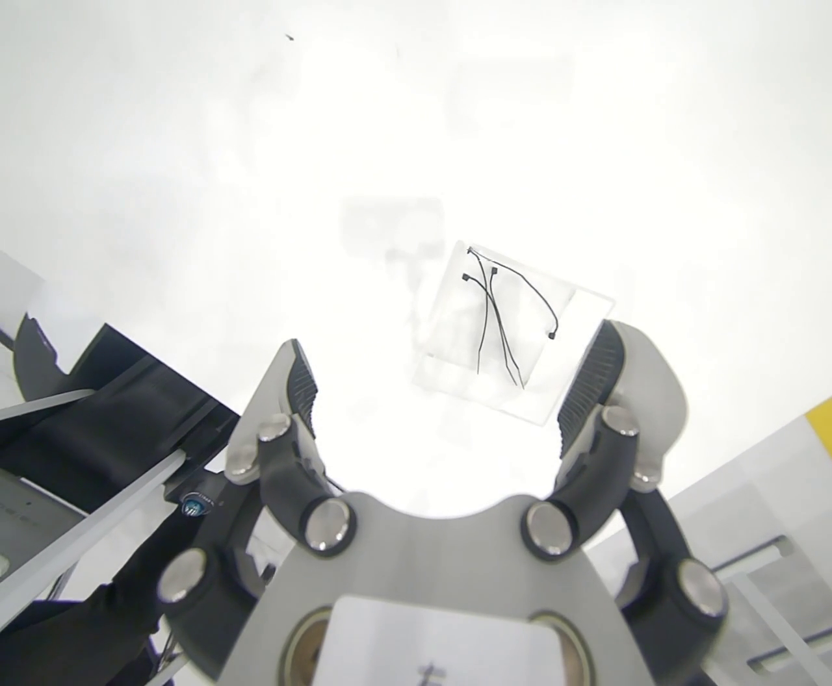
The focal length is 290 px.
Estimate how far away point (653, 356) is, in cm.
8.6
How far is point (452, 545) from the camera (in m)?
0.06
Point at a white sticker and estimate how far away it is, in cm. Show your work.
Pixel: (377, 642)
Edges: (324, 640), (559, 640)
Apparent size = 559 - 324 = 235 px
Physical size: about 3.5 cm
Distance from the camera = focal length * physical size / apparent size = 290 * 3.5 / 235 = 4.3 cm
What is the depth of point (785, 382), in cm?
22.7
